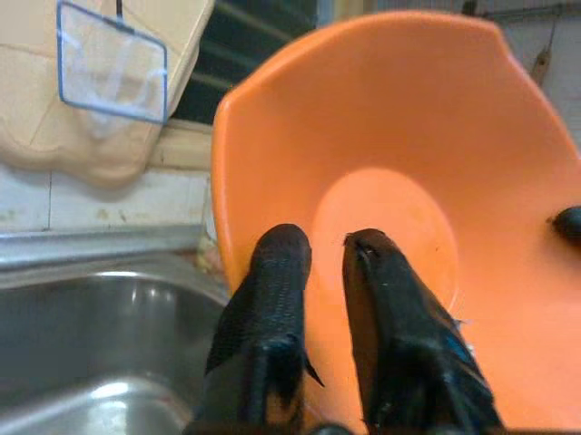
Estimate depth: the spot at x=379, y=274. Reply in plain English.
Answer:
About 73 mm from the camera.
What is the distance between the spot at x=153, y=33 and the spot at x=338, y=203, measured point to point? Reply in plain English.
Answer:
I get 437 mm.
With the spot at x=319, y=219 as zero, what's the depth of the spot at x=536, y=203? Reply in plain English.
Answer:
Looks like 39 mm.
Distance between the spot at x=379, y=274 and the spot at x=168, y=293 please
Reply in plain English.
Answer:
Roughly 395 mm.
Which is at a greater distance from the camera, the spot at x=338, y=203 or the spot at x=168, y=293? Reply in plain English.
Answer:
the spot at x=168, y=293
